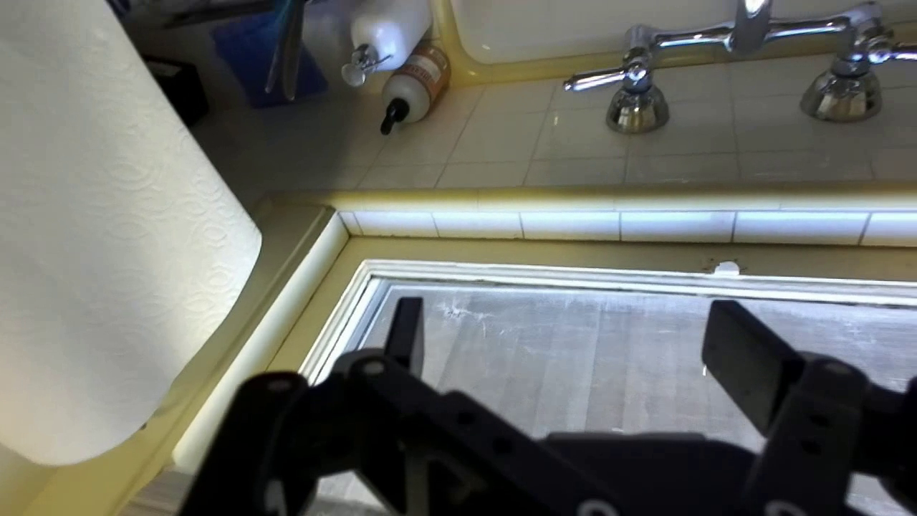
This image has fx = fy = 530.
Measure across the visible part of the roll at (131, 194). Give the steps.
Actual size ≈ 27.4 cm
Endpoints: (131, 43), (131, 436)
Apparent size = 436 - 43 = 393 px
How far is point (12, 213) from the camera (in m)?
0.288
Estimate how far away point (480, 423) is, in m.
0.090
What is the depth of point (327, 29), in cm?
79.0
